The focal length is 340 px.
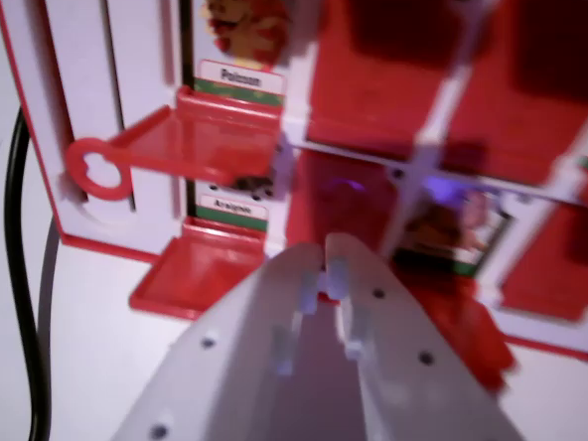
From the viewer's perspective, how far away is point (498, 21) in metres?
0.065

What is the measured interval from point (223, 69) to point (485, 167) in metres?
0.067

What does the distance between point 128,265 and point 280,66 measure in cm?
8.8

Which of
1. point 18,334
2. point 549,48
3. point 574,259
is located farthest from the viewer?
point 18,334

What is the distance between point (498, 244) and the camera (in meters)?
0.097

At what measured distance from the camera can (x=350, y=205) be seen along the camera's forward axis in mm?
94

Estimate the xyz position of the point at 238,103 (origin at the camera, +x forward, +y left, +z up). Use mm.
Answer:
(82, 13, 28)

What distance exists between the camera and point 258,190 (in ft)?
0.336

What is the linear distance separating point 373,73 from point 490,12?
2.3 cm

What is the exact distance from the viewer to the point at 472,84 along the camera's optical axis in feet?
0.237

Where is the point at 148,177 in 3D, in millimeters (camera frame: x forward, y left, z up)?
(96, 41, 12)

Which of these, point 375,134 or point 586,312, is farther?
point 586,312

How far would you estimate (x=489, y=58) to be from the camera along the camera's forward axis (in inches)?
2.72

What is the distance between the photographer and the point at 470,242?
10.4cm

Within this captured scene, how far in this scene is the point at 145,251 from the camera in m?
0.114

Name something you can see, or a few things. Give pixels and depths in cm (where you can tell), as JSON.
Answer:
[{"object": "orange cartoon-figure picture card", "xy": [246, 20], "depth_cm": 7.7}, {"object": "black cable", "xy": [16, 283]}, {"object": "pale white tabletop", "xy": [75, 333], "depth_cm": 11.9}]

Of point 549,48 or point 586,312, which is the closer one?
point 549,48

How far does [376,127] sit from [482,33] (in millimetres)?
26
